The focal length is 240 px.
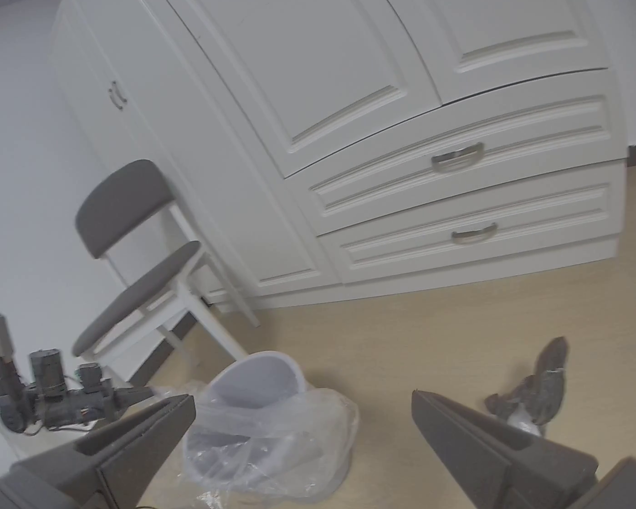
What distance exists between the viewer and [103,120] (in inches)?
26.60

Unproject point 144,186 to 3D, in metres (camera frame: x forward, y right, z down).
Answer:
(0.655, -0.566, -0.239)

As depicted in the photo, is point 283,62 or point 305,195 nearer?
point 283,62

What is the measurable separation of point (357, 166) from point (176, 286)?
1.553 feet

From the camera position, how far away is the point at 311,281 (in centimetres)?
79.8

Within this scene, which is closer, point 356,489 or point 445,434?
point 445,434

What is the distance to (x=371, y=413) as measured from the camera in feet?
1.397

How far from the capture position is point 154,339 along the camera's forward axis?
3.427ft

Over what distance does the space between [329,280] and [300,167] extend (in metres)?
0.364

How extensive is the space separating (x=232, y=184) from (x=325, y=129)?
13.08 inches

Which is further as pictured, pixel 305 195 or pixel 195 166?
pixel 195 166

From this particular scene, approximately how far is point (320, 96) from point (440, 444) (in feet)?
1.869

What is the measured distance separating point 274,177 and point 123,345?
0.568m

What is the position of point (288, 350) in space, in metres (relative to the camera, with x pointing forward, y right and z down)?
(0.718, -0.093, 0.308)

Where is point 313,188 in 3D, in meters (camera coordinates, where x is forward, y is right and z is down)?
(0.596, -0.010, -0.167)

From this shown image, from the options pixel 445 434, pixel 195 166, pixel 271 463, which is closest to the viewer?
pixel 445 434

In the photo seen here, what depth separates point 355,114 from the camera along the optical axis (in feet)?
1.524

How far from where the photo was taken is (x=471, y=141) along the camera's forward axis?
403 millimetres

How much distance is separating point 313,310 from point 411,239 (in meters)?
0.434

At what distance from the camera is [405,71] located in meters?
0.382

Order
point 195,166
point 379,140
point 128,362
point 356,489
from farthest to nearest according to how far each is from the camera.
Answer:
point 128,362, point 195,166, point 379,140, point 356,489

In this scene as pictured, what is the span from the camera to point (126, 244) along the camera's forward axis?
904 millimetres

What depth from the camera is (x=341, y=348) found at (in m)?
0.625
